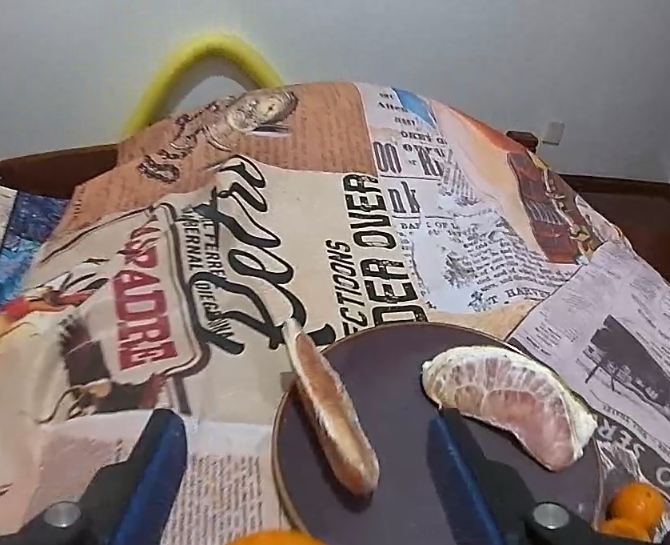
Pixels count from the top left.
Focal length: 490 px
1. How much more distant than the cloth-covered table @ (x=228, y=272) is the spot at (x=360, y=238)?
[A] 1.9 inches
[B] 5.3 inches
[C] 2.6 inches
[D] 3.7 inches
C
